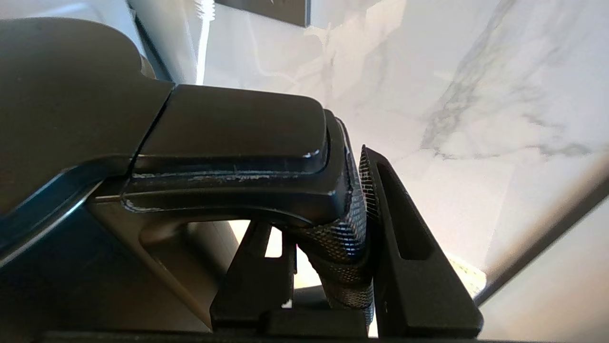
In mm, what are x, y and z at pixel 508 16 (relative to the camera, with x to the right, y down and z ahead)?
(146, -114, 219)

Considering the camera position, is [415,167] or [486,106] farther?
[415,167]

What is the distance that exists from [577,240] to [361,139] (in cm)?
23.0

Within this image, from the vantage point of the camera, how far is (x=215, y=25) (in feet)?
1.322

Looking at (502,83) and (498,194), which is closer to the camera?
(502,83)

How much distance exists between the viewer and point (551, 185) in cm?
27.0

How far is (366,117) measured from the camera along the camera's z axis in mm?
347

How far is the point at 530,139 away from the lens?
25.9 centimetres

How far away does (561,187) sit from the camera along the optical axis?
0.267 meters

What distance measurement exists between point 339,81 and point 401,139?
0.093 m

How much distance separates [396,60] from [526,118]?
121 millimetres

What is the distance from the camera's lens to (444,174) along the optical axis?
33.0 centimetres

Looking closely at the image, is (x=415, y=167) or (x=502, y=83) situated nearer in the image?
(x=502, y=83)

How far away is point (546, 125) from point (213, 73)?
41.3cm

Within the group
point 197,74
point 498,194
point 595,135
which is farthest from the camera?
point 197,74

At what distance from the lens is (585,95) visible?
0.720 ft

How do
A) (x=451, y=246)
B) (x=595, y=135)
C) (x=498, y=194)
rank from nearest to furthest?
(x=595, y=135) → (x=498, y=194) → (x=451, y=246)

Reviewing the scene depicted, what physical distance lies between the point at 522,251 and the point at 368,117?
0.724 ft

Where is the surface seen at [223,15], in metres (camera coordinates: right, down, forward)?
(-0.104, -0.200, 0.384)

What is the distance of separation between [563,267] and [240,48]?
0.443 m

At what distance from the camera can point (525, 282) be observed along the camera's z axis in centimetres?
34.8

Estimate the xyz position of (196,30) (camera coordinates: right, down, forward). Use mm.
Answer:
(-156, -202, 431)

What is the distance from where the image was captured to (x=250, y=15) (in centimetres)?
36.0
